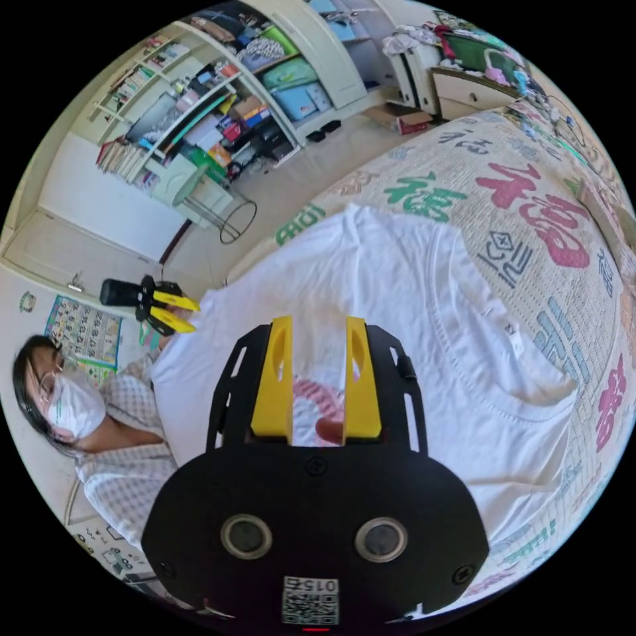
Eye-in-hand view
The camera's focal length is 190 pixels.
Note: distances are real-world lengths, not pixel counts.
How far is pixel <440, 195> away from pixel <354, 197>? Straight line: 12.2 centimetres.
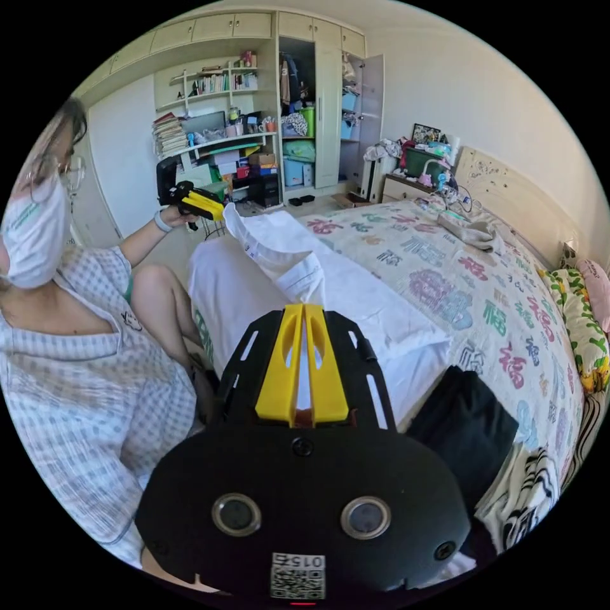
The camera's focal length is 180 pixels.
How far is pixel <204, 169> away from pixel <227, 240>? Straight line: 155.1 centimetres.
